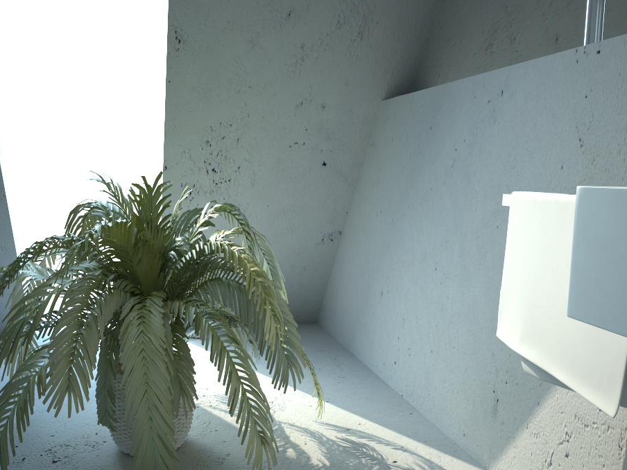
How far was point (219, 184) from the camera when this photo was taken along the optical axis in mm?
2855

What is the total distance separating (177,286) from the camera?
6.24ft

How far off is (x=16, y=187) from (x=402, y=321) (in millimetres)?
1896

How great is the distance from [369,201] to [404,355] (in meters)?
0.76

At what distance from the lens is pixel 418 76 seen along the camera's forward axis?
2.65 m

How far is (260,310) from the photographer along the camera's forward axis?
1.78 metres

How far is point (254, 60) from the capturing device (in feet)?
8.10

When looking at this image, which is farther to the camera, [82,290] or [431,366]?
[431,366]

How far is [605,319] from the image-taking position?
2.90ft

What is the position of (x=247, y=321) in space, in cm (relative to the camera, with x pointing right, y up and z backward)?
(-19, -25, -178)

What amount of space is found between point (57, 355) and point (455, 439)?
133 cm

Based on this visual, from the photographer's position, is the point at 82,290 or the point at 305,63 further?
the point at 305,63

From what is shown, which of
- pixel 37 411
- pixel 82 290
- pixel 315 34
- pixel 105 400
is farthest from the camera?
pixel 315 34

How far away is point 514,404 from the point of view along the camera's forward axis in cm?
177

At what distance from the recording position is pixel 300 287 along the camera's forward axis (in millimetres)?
3473

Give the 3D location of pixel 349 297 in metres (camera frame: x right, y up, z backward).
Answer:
(0.19, -0.32, -3.14)

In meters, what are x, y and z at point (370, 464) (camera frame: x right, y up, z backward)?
(0.18, -0.72, -1.93)

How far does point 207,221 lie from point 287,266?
130cm

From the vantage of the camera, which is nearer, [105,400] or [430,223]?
[105,400]

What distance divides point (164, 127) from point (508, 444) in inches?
70.9

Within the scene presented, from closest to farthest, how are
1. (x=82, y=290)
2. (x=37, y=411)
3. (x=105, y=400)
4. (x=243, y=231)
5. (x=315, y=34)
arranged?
(x=82, y=290) < (x=105, y=400) < (x=243, y=231) < (x=37, y=411) < (x=315, y=34)

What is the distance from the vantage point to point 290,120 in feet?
8.86

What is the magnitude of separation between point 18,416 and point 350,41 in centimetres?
183
